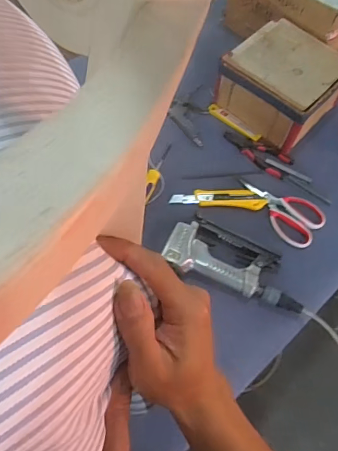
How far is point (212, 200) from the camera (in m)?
0.795
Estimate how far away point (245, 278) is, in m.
0.702
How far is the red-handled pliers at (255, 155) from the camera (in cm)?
87.1
